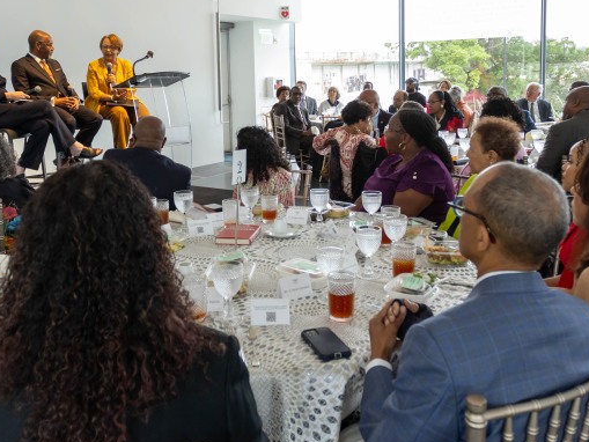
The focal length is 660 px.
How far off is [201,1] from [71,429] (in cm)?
937

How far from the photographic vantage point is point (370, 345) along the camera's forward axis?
1642 mm

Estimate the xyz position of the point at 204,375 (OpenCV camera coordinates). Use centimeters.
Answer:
(-15, 26, 112)

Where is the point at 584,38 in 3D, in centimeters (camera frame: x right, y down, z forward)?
(440, -276, 990)

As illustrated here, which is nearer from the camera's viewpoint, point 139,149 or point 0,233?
point 0,233

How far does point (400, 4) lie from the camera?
1136 cm

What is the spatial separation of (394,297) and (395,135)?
196 cm

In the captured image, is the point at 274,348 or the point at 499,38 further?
the point at 499,38

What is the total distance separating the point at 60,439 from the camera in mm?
1049

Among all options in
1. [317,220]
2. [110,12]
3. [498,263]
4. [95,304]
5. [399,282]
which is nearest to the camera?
[95,304]

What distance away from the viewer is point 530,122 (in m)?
8.33

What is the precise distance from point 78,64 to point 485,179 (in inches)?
301

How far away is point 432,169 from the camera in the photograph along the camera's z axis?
11.1 ft

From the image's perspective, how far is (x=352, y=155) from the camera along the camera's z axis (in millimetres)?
4948

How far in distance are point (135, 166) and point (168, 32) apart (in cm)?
591

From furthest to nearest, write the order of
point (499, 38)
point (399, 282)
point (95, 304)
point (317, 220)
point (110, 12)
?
point (499, 38) → point (110, 12) → point (317, 220) → point (399, 282) → point (95, 304)

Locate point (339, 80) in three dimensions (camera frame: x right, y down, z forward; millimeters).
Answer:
(869, -2706, 12609)

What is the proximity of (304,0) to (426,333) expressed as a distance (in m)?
11.4

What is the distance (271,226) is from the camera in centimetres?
290

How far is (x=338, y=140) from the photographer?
5071 mm

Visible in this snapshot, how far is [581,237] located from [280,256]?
1077 millimetres

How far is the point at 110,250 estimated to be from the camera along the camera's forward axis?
1130 mm
